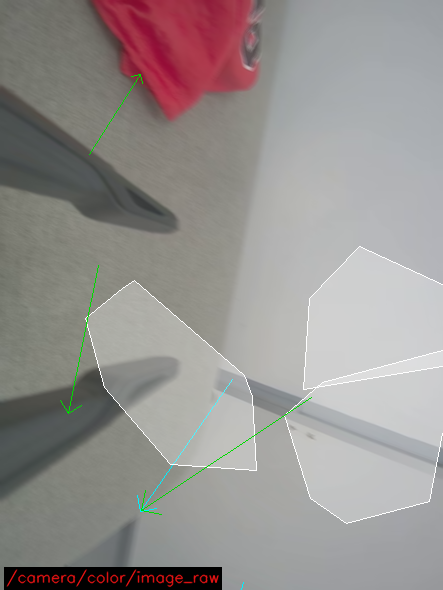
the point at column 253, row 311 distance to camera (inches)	25
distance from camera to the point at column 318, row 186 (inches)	22
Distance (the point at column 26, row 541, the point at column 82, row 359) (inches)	6
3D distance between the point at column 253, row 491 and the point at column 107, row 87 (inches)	31
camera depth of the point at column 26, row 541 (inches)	9
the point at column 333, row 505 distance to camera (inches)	24
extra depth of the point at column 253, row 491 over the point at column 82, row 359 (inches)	18
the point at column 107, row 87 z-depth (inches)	8
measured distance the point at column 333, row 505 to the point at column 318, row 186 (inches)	24
